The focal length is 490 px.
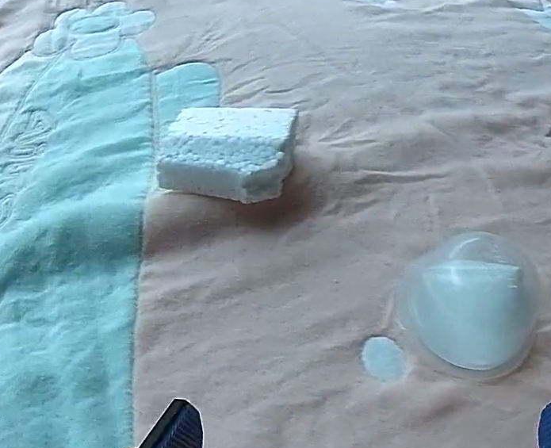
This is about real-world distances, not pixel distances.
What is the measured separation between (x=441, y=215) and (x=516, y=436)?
12.2 cm

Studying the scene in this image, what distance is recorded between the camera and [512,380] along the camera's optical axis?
0.620 feet

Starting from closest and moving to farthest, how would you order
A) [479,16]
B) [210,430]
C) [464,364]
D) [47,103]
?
[210,430]
[464,364]
[47,103]
[479,16]

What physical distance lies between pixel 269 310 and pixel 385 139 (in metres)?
0.133

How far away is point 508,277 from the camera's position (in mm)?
211

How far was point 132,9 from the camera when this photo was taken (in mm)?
379

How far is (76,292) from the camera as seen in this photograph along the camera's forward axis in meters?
0.207

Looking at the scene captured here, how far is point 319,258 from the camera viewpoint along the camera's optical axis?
0.227m

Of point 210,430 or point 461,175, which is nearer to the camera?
point 210,430

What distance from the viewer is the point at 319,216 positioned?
0.244 metres

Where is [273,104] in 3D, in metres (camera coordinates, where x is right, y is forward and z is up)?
(-0.003, 0.299, 0.074)

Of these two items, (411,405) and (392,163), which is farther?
(392,163)

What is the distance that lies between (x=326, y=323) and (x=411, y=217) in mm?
79

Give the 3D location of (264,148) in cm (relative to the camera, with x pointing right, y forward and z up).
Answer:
(-0.6, 22.1, 3.4)

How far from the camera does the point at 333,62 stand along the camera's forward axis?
338 mm

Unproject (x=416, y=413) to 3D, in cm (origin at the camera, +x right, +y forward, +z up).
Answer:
(5.5, 17.9, -7.6)

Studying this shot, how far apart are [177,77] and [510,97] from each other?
0.242 meters

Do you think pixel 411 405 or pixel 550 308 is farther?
pixel 550 308

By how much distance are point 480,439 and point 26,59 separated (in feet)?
1.264

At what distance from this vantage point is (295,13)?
0.387 m

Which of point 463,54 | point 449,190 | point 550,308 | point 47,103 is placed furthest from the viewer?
point 463,54

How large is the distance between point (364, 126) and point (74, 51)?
22.6cm

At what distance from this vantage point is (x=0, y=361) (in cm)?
18.3
